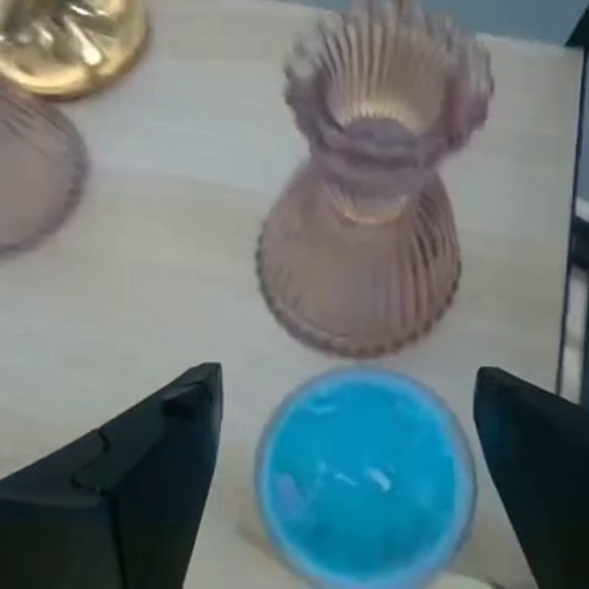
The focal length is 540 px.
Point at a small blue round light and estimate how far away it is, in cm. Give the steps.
Pixel: (367, 490)
Opposite edges: (256, 477), (473, 477)
Apparent span = 473 − 256 = 217 px
Actual span ≈ 5.2 cm
Depth = focal length × actual span ÷ apparent span = 540 × 5.2 ÷ 217 = 12.9 cm
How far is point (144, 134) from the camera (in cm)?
20.2
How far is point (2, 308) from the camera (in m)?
0.182
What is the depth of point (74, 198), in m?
0.195
